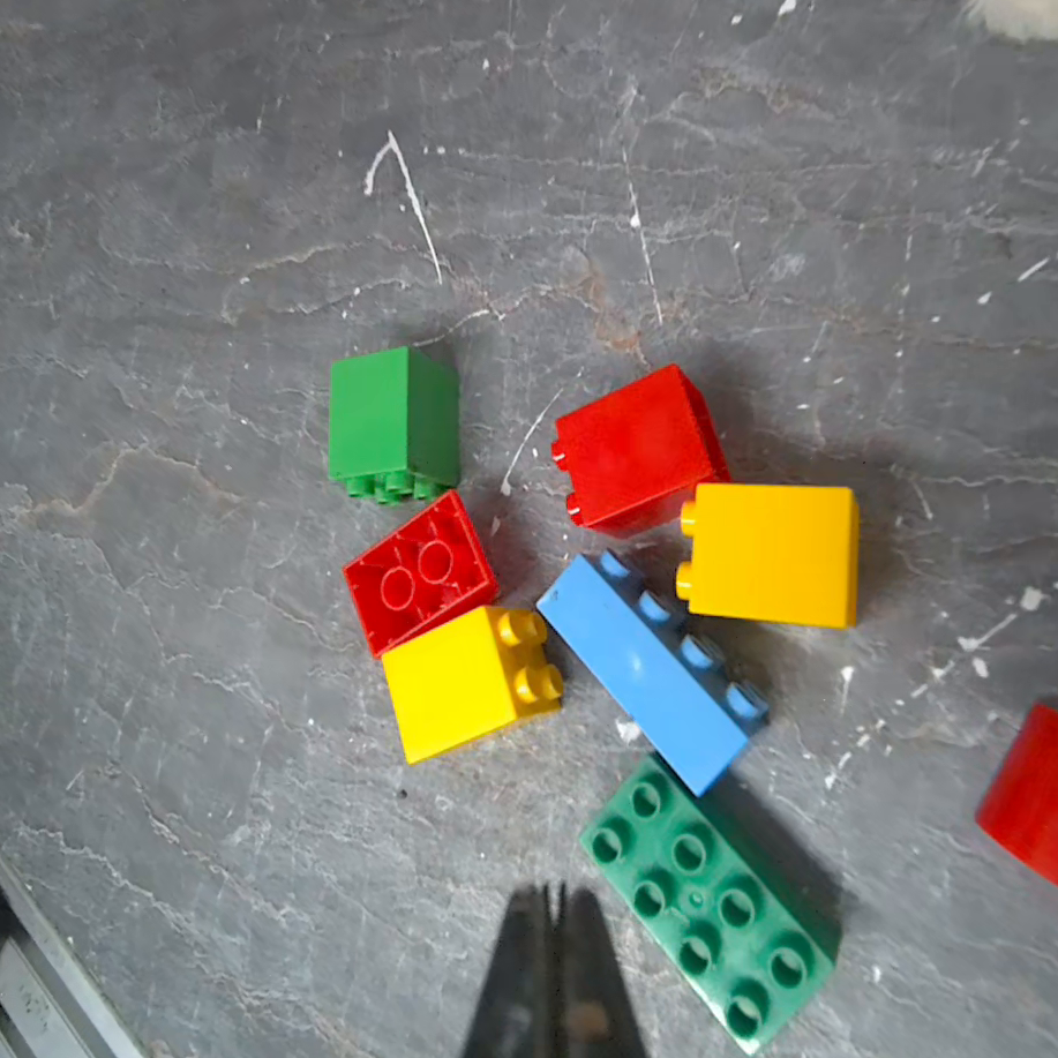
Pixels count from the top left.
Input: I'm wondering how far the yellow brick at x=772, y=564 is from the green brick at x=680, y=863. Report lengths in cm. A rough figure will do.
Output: They're about 8 centimetres apart.
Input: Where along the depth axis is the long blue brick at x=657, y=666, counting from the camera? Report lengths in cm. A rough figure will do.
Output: Somewhere near 20 centimetres.
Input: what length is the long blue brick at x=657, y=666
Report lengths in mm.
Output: That's around 63 millimetres.
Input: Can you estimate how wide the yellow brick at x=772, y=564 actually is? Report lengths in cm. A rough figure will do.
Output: About 4 centimetres.
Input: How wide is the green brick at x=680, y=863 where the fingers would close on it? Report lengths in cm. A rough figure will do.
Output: I'd put it at 3 centimetres.
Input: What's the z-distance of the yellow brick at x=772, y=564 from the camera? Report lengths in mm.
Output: It's about 194 millimetres away.
